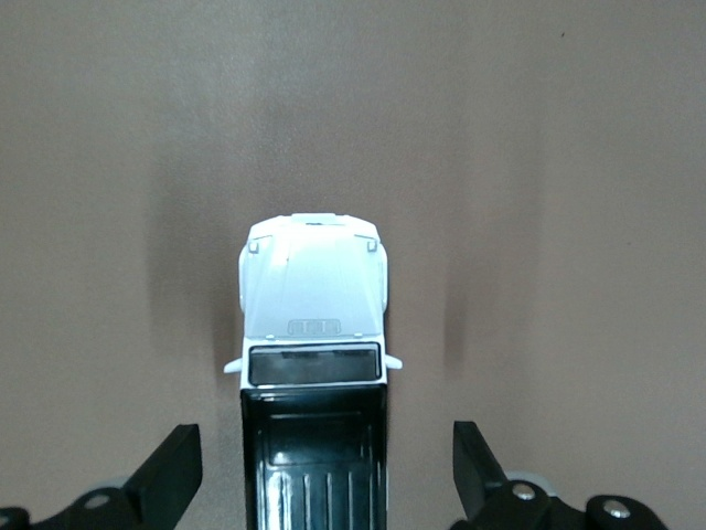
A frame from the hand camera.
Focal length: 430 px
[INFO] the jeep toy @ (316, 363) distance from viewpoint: 13.3 centimetres
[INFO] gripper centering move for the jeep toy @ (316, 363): 0.2 centimetres left; 3.6 centimetres up
